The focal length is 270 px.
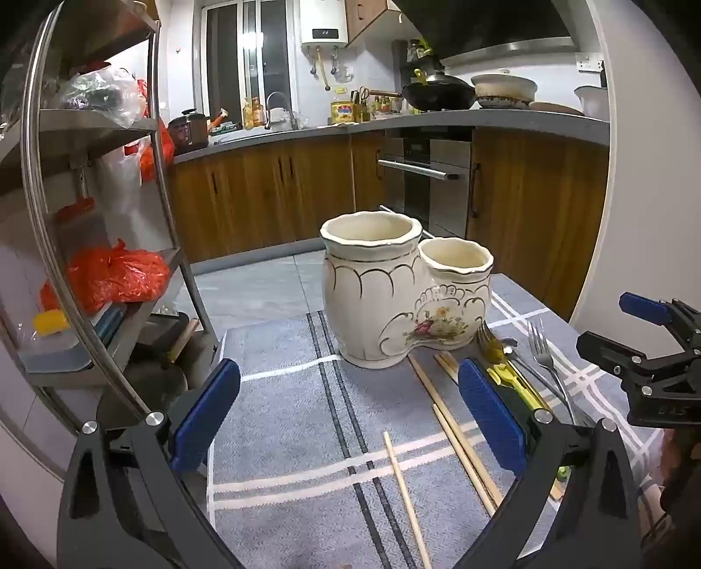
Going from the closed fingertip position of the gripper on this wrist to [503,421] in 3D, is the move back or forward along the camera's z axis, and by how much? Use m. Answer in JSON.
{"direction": "back", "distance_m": 0.063}

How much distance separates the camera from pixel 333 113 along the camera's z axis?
1.63m

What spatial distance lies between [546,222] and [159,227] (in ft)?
5.74

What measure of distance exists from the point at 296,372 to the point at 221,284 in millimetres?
1411

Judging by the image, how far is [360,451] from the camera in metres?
0.18

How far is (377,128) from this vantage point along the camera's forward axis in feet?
3.41

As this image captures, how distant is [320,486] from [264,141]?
62.77 inches

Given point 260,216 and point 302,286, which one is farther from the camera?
point 260,216

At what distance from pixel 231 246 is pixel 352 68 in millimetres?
1682

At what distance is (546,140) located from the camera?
1.179 feet

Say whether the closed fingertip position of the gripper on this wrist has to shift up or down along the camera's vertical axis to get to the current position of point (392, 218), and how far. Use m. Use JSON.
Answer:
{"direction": "up", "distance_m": 0.100}

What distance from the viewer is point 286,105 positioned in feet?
5.51

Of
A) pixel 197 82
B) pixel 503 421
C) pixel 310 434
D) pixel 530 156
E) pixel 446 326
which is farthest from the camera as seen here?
pixel 197 82

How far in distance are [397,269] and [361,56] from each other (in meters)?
2.17

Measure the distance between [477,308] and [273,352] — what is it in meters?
0.22

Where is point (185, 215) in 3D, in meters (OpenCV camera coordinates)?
(-0.981, -0.439, 1.394)

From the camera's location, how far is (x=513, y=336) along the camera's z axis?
10.78 inches

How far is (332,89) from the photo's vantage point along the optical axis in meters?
1.70

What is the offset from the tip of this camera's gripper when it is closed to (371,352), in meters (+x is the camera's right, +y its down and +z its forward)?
(0.023, 0.025, 0.111)

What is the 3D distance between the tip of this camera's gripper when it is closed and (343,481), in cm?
11.1

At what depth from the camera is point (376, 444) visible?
0.19 metres

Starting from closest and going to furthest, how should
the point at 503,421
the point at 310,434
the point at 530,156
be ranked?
the point at 503,421, the point at 310,434, the point at 530,156

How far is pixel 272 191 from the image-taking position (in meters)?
1.50

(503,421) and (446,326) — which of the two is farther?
(446,326)

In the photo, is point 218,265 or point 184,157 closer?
point 184,157

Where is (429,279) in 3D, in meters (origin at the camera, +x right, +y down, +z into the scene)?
(0.073, -0.007, 0.231)

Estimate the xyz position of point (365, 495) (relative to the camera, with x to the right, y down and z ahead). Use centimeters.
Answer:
(1.3, 14.8, 14.9)
